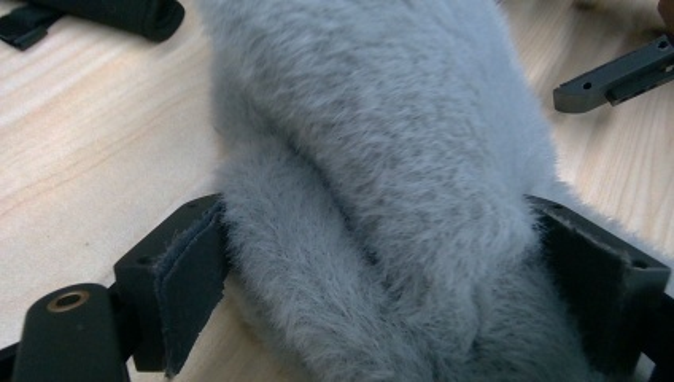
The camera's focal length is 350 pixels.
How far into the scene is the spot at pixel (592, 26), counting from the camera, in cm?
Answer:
I'd estimate 20.5 centimetres.
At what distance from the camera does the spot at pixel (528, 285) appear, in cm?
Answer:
That's 7.8 centimetres.
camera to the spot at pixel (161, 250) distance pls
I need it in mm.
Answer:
65 millimetres from the camera.
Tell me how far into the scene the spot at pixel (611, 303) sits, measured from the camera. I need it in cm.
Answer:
Maybe 6.5 centimetres.
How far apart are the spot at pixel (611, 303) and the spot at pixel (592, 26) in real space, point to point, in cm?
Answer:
I get 20.9 centimetres.
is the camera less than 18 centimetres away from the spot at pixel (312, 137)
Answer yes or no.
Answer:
yes
